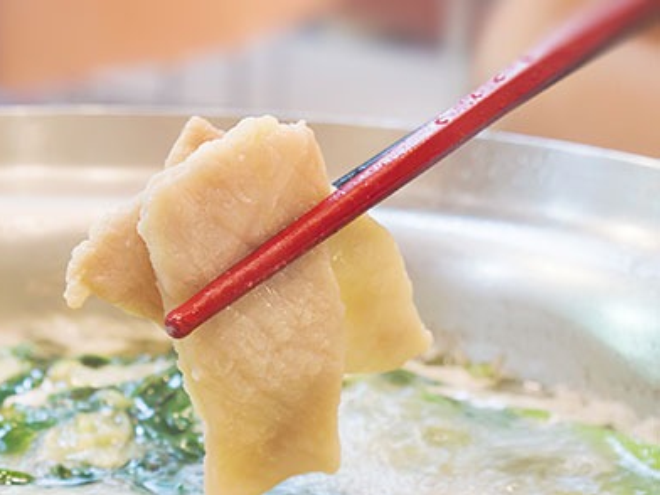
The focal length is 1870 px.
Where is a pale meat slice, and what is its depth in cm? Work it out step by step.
Pixel: (260, 332)
Edge pixels: (233, 130), (270, 487)
Apparent size = √((270 - 233)² + (487 - 130)²) = 359 px
True size ≈ 6.8 cm
Distance = focal length · true size / apparent size = 1870 · 6.8 / 359 = 35.4 cm
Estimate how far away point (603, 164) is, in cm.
45.6
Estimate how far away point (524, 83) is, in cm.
35.3
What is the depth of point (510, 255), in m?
0.455
